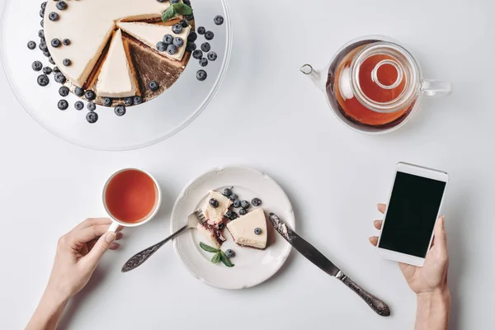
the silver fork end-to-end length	15.4 cm
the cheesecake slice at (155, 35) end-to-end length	10.4 cm
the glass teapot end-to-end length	22.1 cm
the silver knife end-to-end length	24.6 cm
